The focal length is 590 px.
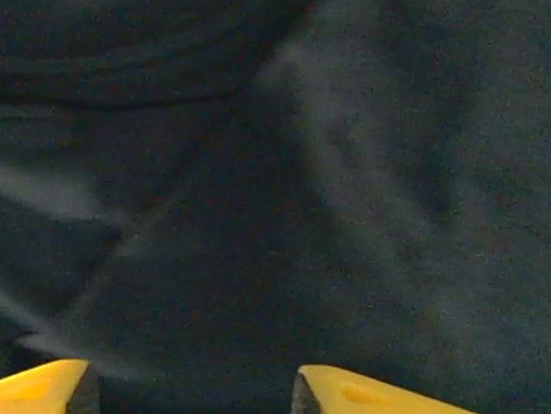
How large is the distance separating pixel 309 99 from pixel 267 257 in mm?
53

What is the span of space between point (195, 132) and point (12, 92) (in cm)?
5.9

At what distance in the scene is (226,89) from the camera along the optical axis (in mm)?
190

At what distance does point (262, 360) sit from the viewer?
199 millimetres

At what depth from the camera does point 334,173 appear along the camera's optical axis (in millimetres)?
196

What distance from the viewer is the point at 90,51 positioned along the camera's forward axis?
0.180 meters

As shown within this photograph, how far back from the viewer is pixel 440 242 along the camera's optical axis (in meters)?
0.206

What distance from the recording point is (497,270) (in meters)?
0.209

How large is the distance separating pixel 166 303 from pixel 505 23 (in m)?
0.146

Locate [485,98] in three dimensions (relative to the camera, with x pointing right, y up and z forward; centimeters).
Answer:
(6.9, 3.6, 20.6)

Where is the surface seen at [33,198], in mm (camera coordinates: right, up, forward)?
(-74, 2, 172)

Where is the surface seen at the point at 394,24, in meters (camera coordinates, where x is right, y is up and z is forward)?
(0.038, 0.059, 0.196)

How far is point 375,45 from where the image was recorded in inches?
7.72

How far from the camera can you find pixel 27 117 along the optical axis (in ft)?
0.549

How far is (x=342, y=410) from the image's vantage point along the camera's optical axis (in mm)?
77

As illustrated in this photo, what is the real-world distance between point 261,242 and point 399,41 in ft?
0.260

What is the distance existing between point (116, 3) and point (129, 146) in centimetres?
4.7

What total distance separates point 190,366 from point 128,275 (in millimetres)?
37
